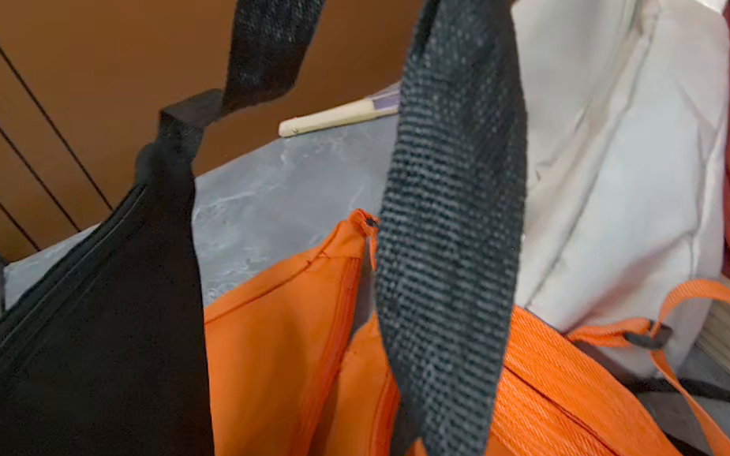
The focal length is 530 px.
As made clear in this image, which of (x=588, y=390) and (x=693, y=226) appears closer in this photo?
(x=588, y=390)

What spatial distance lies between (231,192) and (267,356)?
241 mm

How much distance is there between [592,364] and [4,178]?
0.547m

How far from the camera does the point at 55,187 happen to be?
0.576 meters

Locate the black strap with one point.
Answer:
(447, 200)

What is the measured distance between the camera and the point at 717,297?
0.703 feet

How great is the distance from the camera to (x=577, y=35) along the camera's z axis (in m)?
0.338

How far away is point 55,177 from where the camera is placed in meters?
0.571

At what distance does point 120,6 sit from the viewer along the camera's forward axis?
51.3 centimetres

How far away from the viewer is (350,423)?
0.288 meters

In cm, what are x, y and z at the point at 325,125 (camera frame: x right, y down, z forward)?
(-3.7, -10.4, 58.2)

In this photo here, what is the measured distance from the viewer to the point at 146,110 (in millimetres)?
572

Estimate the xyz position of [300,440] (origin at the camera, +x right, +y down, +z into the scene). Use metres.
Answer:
(-0.031, 0.104, 0.296)

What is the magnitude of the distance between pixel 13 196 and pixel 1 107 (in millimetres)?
84

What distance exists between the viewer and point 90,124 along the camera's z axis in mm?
557

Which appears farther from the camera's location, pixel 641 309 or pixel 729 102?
pixel 729 102

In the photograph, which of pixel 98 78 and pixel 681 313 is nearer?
pixel 681 313

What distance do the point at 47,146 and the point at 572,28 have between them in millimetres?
483
